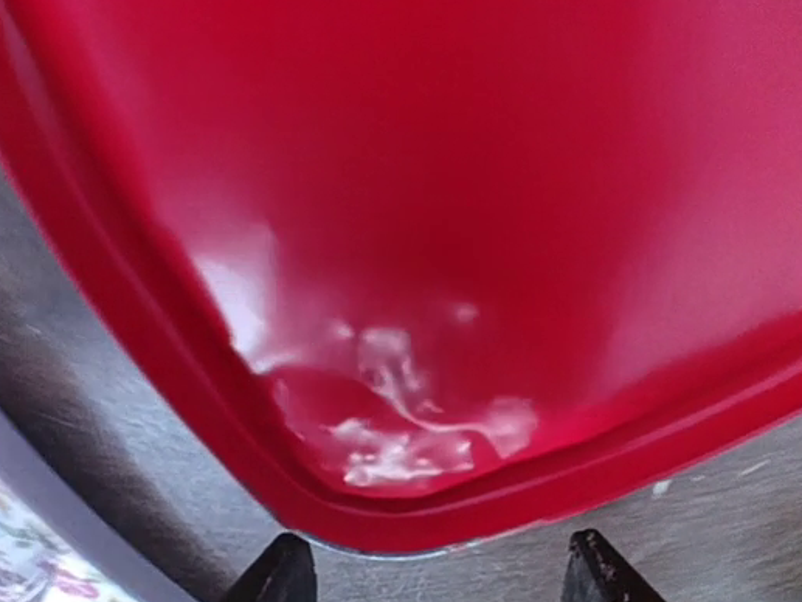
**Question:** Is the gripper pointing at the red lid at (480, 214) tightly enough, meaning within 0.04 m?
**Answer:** No

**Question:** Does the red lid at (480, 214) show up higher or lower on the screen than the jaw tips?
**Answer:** Higher

